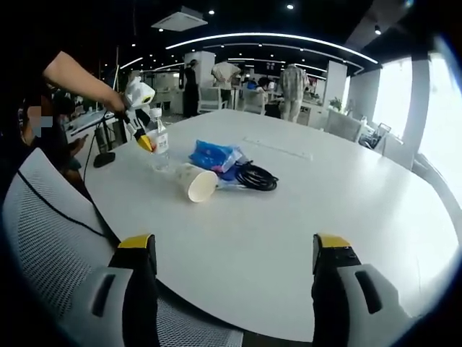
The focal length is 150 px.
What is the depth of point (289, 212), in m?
0.312
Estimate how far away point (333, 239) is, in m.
0.080
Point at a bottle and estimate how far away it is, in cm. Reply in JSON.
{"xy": [161, 151], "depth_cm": 37.1}
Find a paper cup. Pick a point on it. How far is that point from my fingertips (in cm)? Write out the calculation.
Where the fingertips would meet: pixel (246, 233), depth ~ 12.8 cm
Paper cup: pixel (198, 182), depth ~ 30.5 cm
Forward = object depth - fingertip depth = 30.5 - 12.8 = 17.7 cm
Right of the fingertips ~ -8.3 cm
Down from the fingertips ~ -3.2 cm
Distance = sqrt(forward**2 + right**2 + down**2) = sqrt(17.7**2 + (-8.3)**2 + (-3.2)**2) = 19.8 cm
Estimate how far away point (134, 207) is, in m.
0.283
